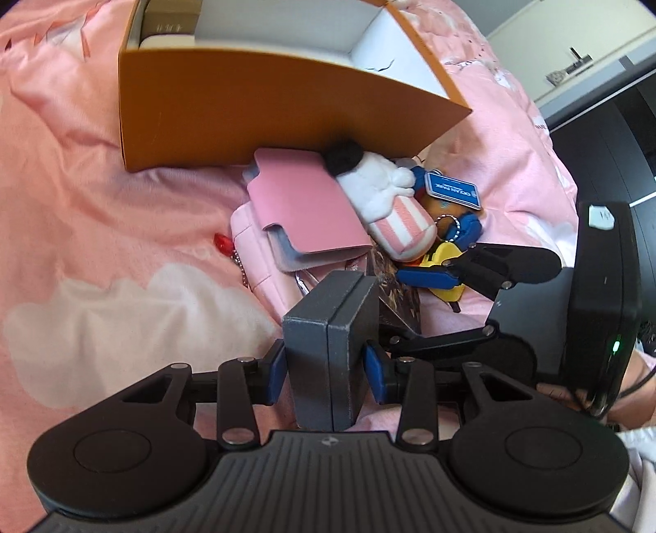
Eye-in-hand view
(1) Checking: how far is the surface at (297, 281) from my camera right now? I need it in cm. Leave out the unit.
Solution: 21.4
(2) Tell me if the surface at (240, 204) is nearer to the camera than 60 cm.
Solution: Yes
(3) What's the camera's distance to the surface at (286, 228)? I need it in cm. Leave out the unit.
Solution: 20.1
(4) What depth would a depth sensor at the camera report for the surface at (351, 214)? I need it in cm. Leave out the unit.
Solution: 23.8
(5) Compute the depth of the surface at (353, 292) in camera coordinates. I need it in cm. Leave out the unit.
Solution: 15.0
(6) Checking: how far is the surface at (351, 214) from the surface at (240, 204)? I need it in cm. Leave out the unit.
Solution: 8.8
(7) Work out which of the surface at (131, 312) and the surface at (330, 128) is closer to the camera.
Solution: surface at (131, 312)
